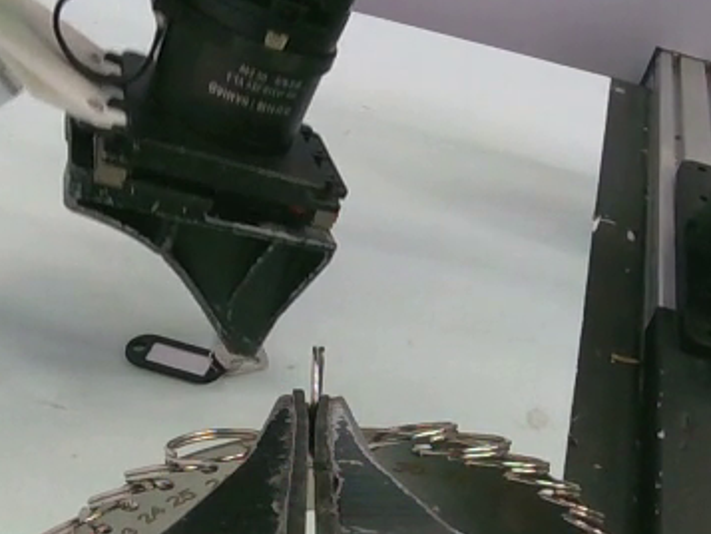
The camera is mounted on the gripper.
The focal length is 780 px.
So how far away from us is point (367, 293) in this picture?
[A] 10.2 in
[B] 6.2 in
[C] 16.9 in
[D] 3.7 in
C

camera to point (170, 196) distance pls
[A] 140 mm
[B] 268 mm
B

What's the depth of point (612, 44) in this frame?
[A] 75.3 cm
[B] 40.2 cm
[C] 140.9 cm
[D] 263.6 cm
A

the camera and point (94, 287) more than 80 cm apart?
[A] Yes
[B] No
B

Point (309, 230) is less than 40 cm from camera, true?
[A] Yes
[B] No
A

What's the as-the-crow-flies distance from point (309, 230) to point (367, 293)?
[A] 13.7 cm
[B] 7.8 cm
A

